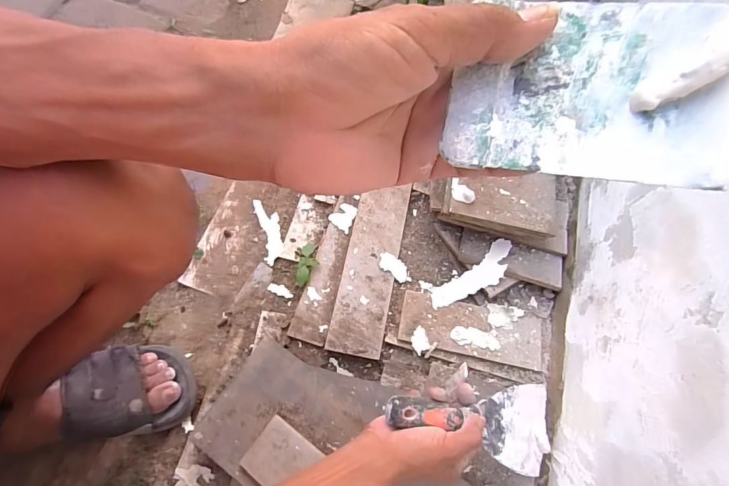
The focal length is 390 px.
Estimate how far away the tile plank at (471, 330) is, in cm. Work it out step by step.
Edge pixels: (400, 314), (541, 343)
Real size parallel to the image plane ≈ 19.9 cm
Size in the image = √((541 − 400)² + (343 − 314)²) = 144 px
Depth = focal length × real size ÷ size in the image = 390 × 19.9 ÷ 144 = 53.9 cm
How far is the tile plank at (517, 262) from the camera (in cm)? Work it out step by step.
Edge pixels: (459, 244), (562, 275)
Real size parallel to the image plane ≈ 15.8 cm
Size in the image = √((562 − 459)² + (275 − 244)²) = 108 px
Depth = focal length × real size ÷ size in the image = 390 × 15.8 ÷ 108 = 57.1 cm
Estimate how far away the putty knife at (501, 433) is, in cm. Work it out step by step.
Edge pixels: (387, 422), (545, 410)
Real size parallel to the image plane ≈ 16.6 cm
Size in the image = √((545 − 387)² + (422 − 410)²) = 158 px
Depth = focal length × real size ÷ size in the image = 390 × 16.6 ÷ 158 = 41.0 cm
